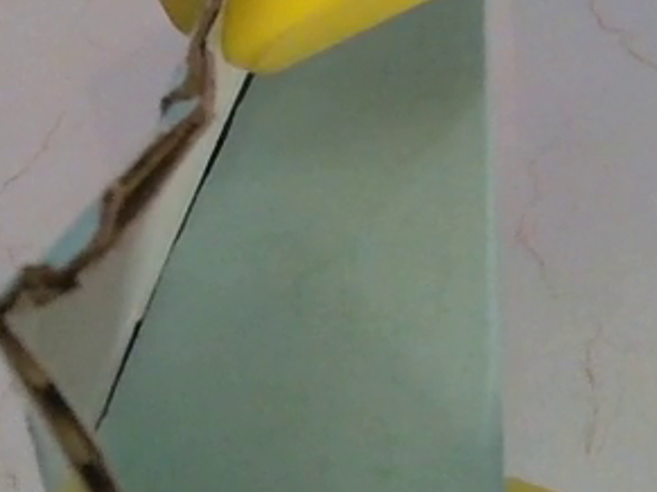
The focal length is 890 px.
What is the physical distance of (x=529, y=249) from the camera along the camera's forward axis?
0.274 m

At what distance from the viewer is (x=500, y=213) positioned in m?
0.290

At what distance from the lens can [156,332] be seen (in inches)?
2.66

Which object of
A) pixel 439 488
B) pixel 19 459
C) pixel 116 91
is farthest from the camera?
pixel 116 91

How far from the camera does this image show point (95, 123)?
1.279ft

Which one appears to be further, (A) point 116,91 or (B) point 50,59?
(B) point 50,59

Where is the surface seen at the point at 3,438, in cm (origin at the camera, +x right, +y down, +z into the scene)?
(-9.2, 5.4, 25.2)

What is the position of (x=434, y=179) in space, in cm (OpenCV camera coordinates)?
(0.9, -0.6, 7.5)

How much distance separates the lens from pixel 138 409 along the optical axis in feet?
0.210

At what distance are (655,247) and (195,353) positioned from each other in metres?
0.225

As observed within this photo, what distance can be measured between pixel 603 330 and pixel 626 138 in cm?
9.3

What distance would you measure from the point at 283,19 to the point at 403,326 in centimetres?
2.5

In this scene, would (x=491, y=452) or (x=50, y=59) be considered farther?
(x=50, y=59)

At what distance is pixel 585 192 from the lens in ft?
0.948

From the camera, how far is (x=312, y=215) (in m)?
0.075

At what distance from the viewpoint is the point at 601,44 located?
363 millimetres

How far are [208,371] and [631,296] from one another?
20.8 cm

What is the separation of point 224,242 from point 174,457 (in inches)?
0.75

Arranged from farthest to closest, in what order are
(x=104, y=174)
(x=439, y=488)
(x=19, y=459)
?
(x=104, y=174) → (x=19, y=459) → (x=439, y=488)

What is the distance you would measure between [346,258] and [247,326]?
1.0cm

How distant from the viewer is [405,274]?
0.238 feet

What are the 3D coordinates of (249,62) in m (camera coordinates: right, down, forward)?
(-0.006, -0.014, 0.068)

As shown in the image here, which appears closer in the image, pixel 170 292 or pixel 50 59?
pixel 170 292
